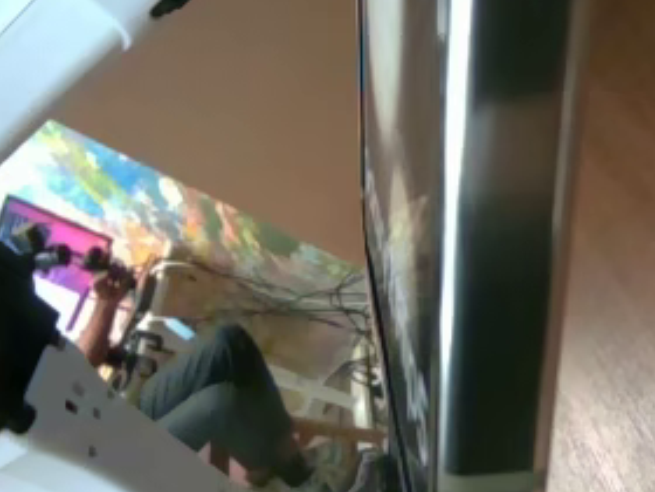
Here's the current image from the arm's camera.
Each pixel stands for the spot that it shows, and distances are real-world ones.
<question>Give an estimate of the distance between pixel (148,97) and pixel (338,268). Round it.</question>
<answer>Approx. 196 cm</answer>
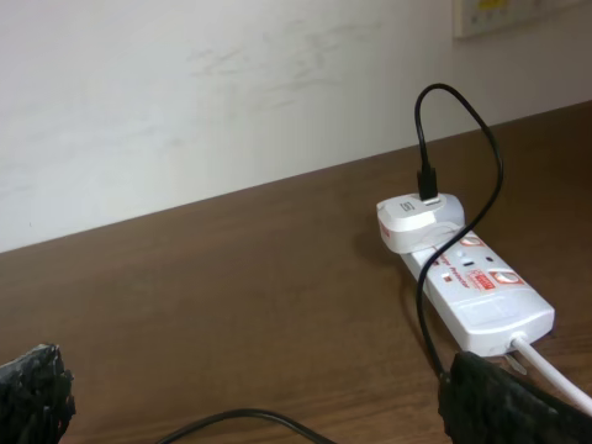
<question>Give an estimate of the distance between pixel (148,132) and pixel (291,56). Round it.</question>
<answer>Approx. 23 cm</answer>
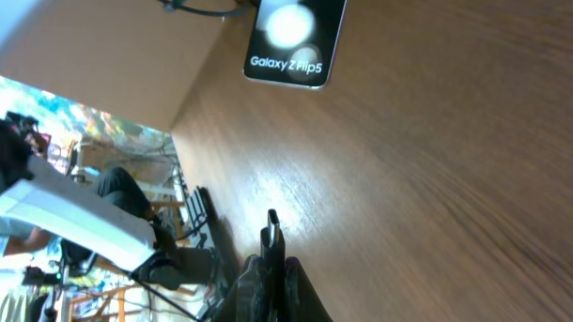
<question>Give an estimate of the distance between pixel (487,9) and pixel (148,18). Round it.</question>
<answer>Approx. 71 cm</answer>
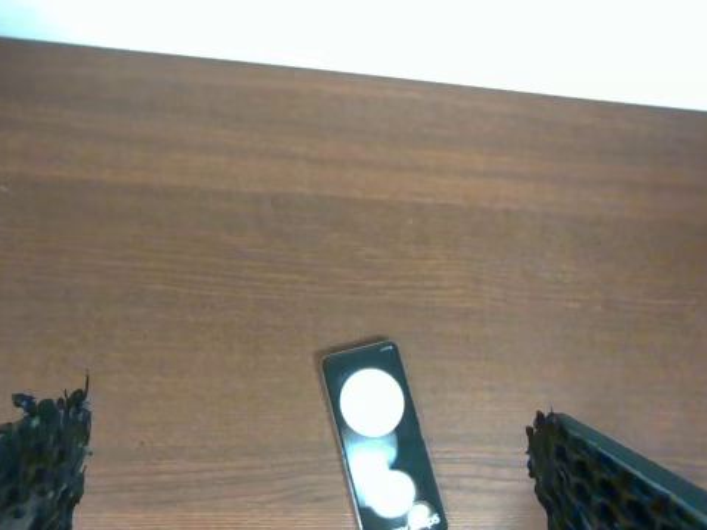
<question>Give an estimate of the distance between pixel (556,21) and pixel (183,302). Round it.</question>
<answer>Approx. 44 cm</answer>
